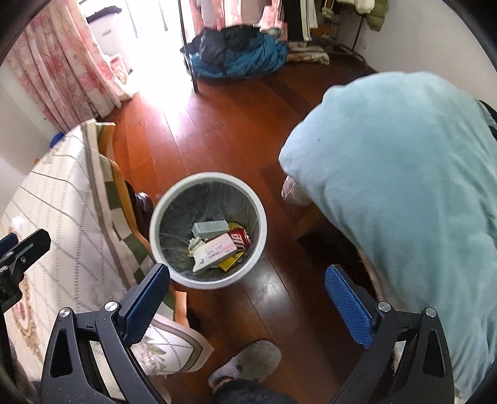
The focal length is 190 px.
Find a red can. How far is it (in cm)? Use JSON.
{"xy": [241, 238], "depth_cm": 46.4}
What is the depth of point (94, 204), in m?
0.291
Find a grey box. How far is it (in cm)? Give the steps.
Pixel: (210, 228)
Opposite edges: (192, 231), (229, 227)
Apparent size = √((229 − 192)² + (231 − 227)²) = 37 px
Actual size ≈ 11.1 cm
Distance from the camera = focal length × actual size / apparent size = 190 × 11.1 / 37 = 57.0 cm
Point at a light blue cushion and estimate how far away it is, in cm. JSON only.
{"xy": [404, 186], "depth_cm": 12.4}
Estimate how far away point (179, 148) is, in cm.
78.2
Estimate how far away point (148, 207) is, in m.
0.664
